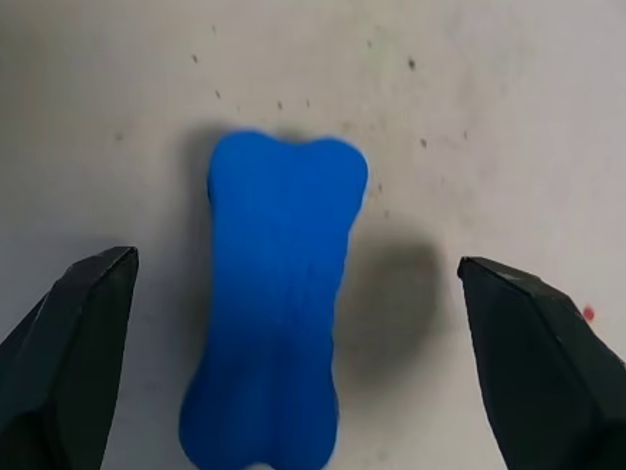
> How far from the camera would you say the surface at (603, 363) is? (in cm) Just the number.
9
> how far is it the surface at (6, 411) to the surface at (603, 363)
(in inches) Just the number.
3
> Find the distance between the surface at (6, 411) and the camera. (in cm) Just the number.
7
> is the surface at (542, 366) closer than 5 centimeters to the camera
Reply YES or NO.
NO.
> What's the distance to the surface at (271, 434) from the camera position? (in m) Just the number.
0.13
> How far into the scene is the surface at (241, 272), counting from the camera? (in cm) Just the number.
12
